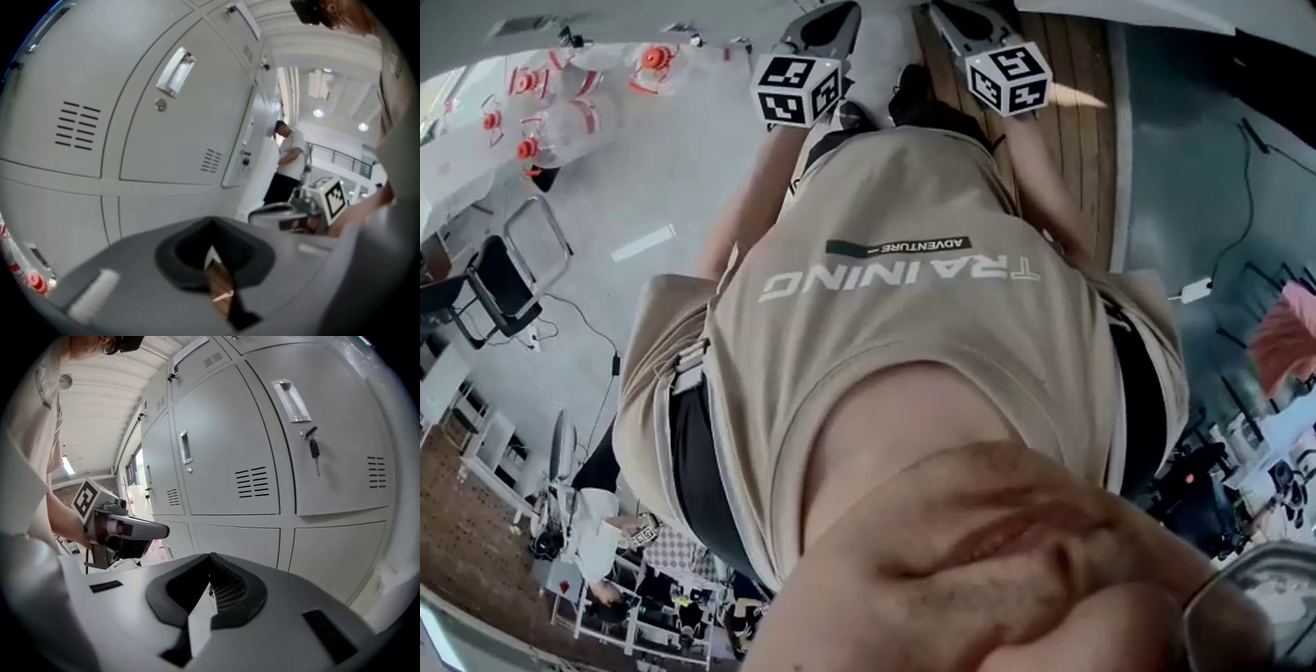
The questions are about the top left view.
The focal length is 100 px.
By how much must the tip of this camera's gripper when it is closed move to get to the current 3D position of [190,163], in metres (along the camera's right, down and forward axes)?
(-0.056, -0.065, 0.120)

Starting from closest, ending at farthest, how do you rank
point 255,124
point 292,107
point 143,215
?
point 143,215
point 255,124
point 292,107

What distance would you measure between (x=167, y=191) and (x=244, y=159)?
261 millimetres

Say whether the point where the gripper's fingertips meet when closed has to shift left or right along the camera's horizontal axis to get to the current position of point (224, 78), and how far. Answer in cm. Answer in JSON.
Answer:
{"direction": "right", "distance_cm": 2.7}

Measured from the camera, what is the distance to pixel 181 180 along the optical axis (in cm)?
22.6

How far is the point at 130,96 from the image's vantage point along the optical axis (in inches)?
4.07

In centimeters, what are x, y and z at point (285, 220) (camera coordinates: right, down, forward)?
(12.3, 8.5, 12.9)

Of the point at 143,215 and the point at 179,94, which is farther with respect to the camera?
the point at 143,215

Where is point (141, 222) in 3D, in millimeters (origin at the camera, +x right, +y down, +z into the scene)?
(-155, 119, 177)

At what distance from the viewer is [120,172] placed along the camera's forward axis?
0.129 m

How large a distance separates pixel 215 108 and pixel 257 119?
275 mm

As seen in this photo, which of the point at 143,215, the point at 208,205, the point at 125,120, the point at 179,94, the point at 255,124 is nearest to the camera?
the point at 125,120

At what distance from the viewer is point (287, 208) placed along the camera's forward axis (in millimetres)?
167

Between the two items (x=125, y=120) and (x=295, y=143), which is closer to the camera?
(x=125, y=120)

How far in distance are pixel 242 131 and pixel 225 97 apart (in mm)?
131

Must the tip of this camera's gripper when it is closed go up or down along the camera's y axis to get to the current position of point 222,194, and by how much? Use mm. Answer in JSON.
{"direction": "down", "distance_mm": 48}

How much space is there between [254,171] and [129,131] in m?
0.641

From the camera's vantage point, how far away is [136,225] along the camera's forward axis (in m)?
0.169

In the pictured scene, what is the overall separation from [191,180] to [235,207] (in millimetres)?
409

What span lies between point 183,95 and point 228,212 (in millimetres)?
527

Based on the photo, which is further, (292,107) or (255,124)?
(292,107)

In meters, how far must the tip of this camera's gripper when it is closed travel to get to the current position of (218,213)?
0.340

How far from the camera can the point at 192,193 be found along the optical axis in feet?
0.867

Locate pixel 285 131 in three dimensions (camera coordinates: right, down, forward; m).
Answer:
(0.976, -0.475, 1.065)

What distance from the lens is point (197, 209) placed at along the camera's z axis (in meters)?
0.301

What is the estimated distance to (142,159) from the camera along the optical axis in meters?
0.151

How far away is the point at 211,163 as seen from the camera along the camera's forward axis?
28.3cm
